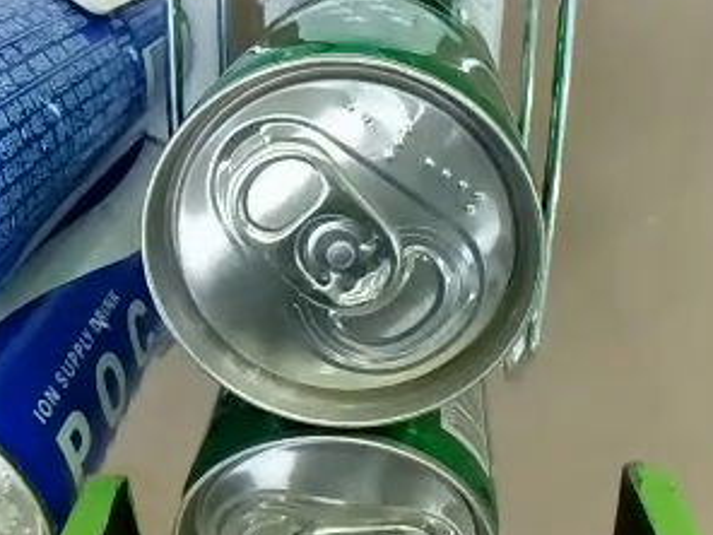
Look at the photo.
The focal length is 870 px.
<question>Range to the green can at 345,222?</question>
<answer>I'd estimate 11 cm.</answer>
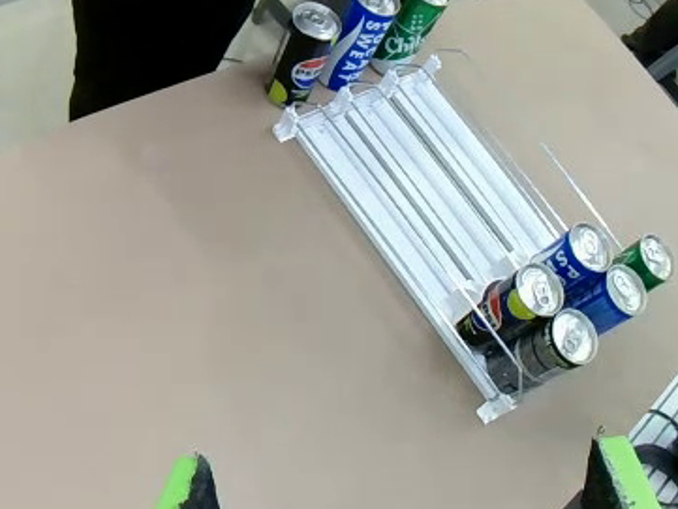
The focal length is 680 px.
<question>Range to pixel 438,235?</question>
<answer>I'd estimate 73 cm.</answer>
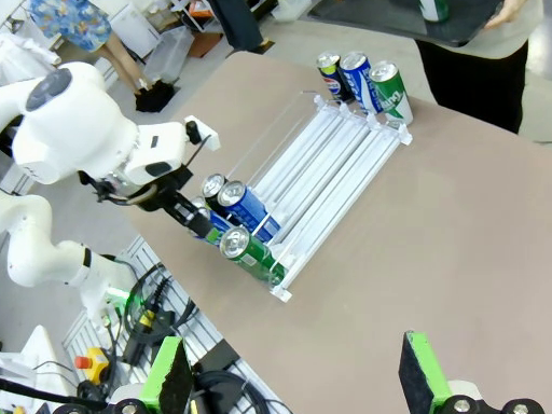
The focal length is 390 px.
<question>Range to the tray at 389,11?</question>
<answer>I'd estimate 69 cm.</answer>
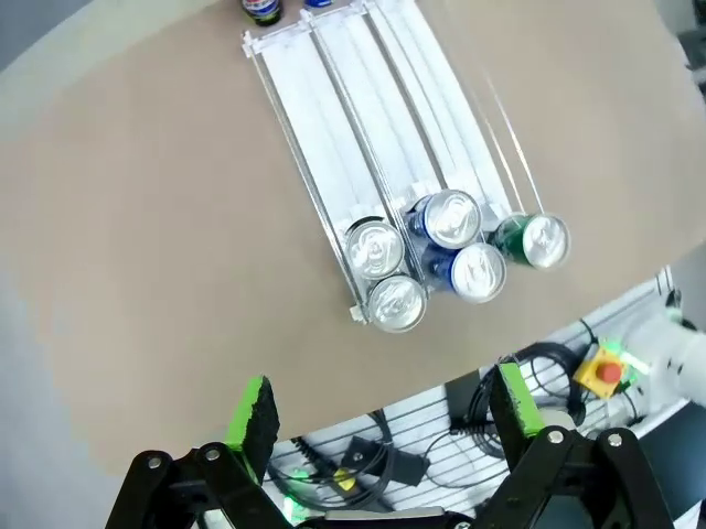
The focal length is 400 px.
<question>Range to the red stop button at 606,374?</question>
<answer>I'd estimate 55 cm.</answer>
